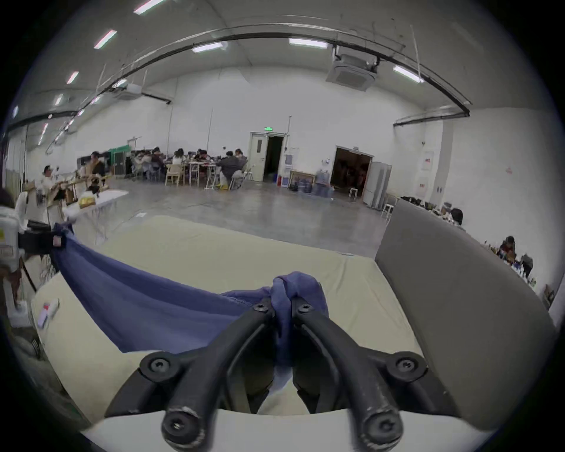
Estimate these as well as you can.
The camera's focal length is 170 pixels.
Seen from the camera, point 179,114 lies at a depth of 575.7 cm.
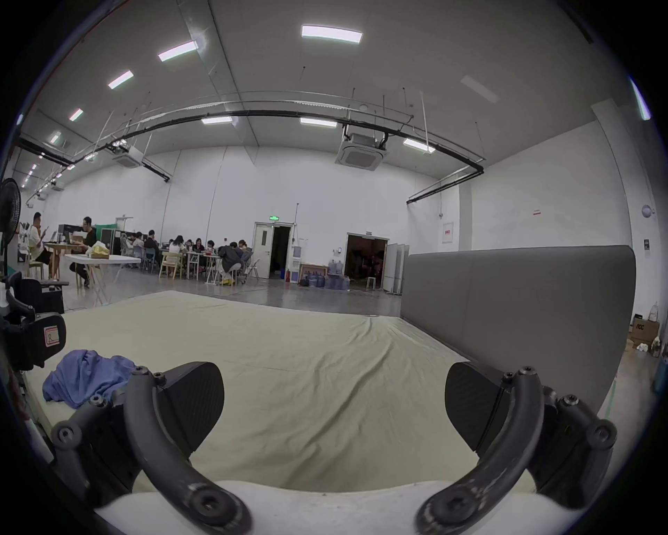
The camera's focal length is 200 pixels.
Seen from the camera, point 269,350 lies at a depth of 71.6 cm.
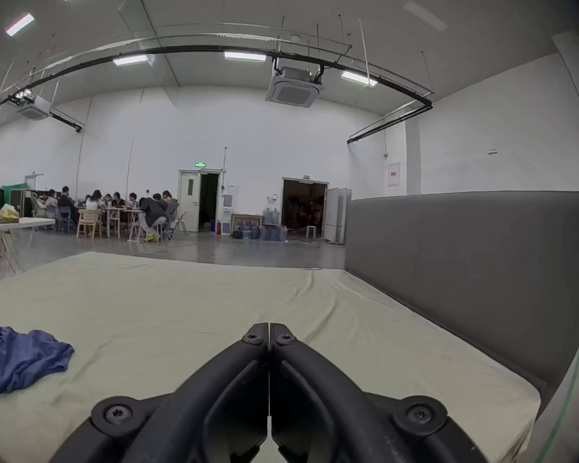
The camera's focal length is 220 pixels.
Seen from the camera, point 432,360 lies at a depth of 47.7 cm.
